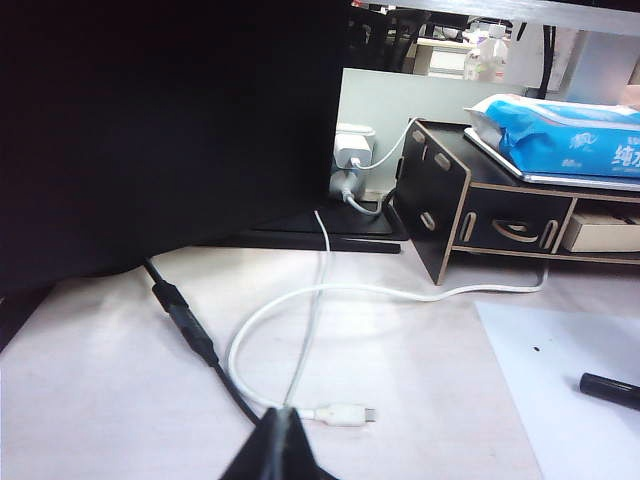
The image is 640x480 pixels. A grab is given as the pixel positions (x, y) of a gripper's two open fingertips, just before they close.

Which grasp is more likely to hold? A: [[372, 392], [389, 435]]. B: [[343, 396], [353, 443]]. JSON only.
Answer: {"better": "B", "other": "misses"}

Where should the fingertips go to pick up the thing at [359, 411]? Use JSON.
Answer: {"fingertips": [[329, 386], [347, 457]]}

